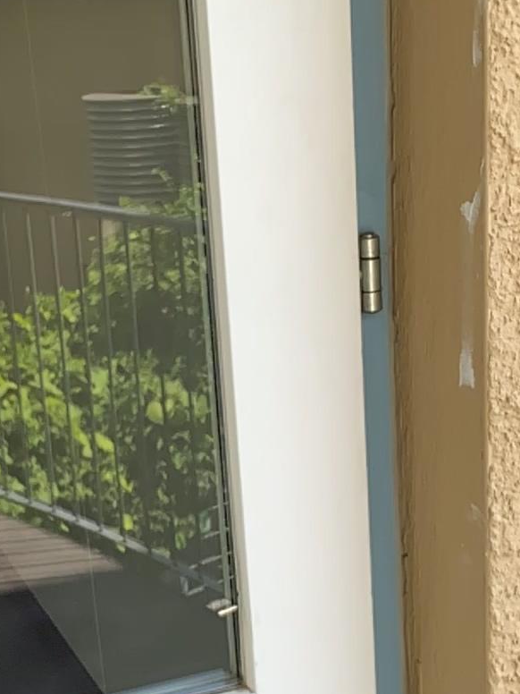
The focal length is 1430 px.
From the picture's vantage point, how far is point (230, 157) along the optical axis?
120cm

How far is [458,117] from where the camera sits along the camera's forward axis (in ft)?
3.83

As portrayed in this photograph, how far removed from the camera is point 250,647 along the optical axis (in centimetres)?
132

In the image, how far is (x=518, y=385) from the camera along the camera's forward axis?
46.4 inches

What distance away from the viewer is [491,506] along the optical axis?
1.20 m

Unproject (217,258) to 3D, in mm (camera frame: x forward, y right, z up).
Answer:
(1233, -37, 74)

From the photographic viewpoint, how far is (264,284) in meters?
1.24

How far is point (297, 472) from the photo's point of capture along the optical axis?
1291 mm

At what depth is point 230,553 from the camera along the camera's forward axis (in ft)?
4.25

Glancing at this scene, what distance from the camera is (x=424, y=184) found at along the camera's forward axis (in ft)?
3.99
